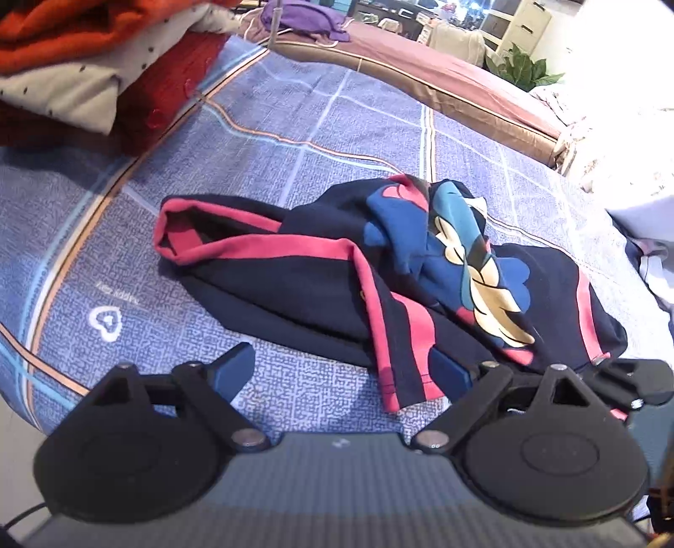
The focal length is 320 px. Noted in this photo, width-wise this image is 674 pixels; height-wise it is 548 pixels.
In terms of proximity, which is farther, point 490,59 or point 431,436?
point 490,59

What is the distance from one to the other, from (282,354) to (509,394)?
0.482 feet

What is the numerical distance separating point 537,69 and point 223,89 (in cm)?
229.7

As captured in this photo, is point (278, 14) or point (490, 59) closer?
point (278, 14)

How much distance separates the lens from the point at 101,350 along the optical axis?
152 mm

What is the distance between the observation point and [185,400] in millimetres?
72

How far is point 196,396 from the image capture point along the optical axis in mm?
72

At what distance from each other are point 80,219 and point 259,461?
23.6 centimetres

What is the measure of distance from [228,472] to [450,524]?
4.1cm

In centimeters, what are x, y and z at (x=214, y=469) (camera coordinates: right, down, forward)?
(-2.4, 3.8, 4.8)

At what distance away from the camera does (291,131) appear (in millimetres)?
351

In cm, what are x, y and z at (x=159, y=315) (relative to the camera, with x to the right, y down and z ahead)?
(-12.1, 2.9, 18.3)

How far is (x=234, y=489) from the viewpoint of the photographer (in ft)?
0.145

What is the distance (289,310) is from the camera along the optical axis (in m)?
0.196

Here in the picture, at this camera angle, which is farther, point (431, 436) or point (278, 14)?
point (278, 14)

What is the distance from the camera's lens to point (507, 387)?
7.7 centimetres

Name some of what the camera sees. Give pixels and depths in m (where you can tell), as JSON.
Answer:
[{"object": "small dark garment", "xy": [337, 274]}, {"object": "blue bedspread", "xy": [294, 126], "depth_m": 0.357}]

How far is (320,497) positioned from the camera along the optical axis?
44 mm
